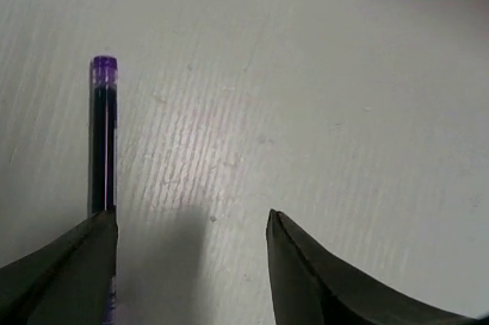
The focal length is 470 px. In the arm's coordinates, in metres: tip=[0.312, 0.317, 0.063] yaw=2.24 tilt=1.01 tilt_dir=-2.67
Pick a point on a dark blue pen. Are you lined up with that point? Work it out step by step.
Dark blue pen: at (103, 188)
Spot straight below the gripper: (161, 221)
Error right in the picture ≈ -0.023 m
Error up in the picture ≈ 0.012 m
Picture right, in the arm's axes = (cos(yaw), sin(yaw)) = (cos(2.24), sin(2.24)) = (-0.620, 0.784)
Picture up, in the arm's axes = (-sin(yaw), cos(yaw)) = (-0.784, -0.620)
Move = error right × picture right + error up × picture up = -0.023 × (-0.620, 0.784) + 0.012 × (-0.784, -0.620) = (0.005, -0.025) m
New position = tip + move = (0.312, 0.317) + (0.005, -0.025) = (0.317, 0.292) m
Length of the move = √(0.005² + (-0.025)²) = 0.025 m
Lined up (within 0.02 m)? 0.025 ≥ 0.02, so no
